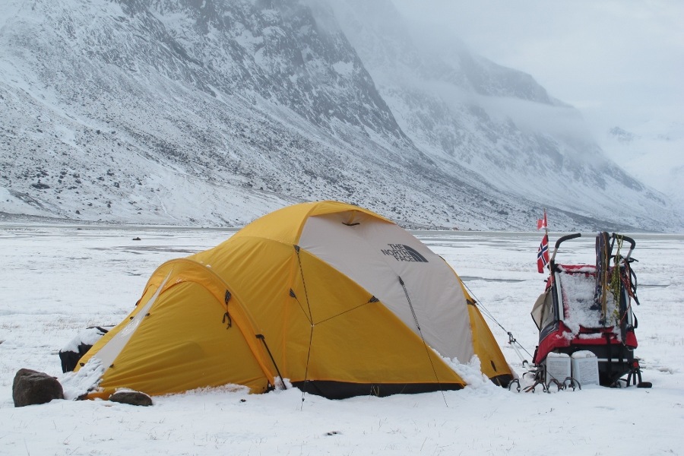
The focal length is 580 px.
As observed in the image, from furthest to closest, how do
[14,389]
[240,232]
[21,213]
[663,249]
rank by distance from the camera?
[21,213] → [663,249] → [240,232] → [14,389]

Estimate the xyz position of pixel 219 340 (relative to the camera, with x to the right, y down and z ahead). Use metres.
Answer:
(-1.48, 1.36, 6.96)

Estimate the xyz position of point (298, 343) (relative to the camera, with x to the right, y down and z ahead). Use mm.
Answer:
(-533, 1405, 7027)

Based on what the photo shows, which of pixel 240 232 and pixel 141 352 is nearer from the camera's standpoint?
pixel 141 352

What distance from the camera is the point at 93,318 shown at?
1155 cm

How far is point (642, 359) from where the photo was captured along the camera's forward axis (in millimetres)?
8938

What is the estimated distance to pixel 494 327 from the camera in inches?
452

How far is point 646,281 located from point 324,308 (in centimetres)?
1715

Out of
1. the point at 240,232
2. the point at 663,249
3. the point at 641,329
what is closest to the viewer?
the point at 240,232

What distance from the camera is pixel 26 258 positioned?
23.0 metres

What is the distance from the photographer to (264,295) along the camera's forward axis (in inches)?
289

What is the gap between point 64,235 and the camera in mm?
42844

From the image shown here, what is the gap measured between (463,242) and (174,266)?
151 feet

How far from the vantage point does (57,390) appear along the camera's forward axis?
607 cm

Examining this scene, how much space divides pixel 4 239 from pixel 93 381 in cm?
3402

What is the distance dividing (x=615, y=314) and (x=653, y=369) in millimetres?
1730

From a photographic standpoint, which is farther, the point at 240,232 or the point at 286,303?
the point at 240,232

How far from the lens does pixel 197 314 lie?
7160mm

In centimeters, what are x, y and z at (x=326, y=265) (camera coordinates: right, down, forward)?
(-21, 50, 761)

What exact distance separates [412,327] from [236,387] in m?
2.35

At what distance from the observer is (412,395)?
702 cm

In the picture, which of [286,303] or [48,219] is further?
[48,219]

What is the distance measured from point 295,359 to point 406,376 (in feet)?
4.59
